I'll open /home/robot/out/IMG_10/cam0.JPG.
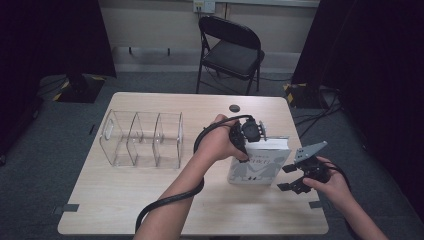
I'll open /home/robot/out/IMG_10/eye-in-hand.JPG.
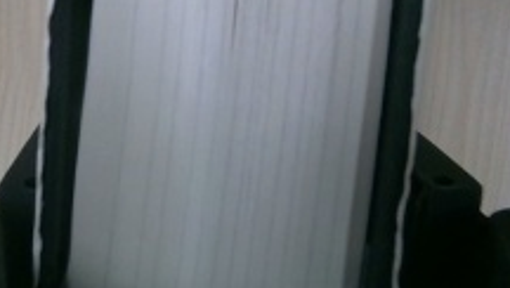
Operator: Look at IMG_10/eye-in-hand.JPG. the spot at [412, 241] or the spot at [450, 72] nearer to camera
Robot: The spot at [412, 241]
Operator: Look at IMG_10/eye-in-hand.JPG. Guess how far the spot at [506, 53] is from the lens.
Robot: 0.272 m
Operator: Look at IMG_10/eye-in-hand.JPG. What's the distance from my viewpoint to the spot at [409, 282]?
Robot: 0.085 m
